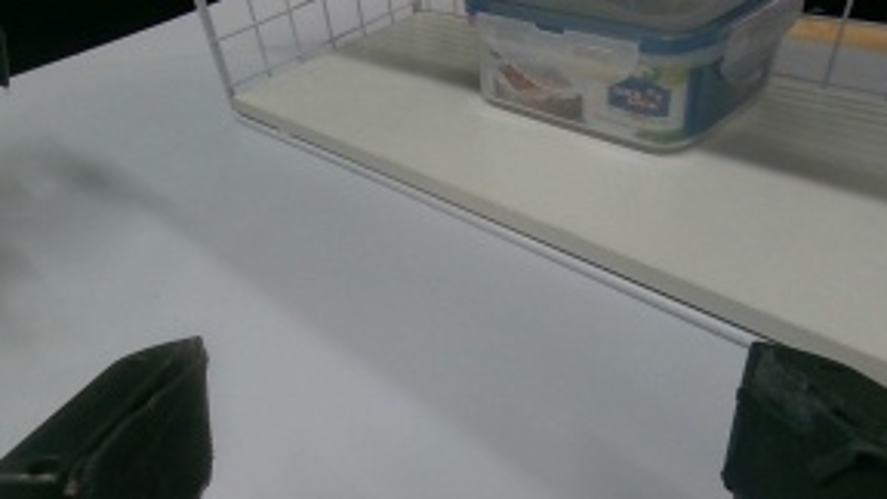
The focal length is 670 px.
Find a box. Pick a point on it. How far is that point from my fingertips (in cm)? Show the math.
Where the fingertips would meet: pixel (455, 386), depth ≈ 11.2 cm
Box: pixel (626, 60), depth ≈ 25.2 cm
Forward = object depth − fingertip depth = 25.2 − 11.2 = 14.0 cm
Right of the fingertips ≈ 7.6 cm
Down from the fingertips ≈ -11.5 cm
Total distance = √(forward² + right² + down²) = √(14.0² + 7.6² + (-11.5)²) = 19.6 cm
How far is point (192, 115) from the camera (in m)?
0.416
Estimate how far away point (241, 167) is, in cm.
35.3
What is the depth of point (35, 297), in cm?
29.0
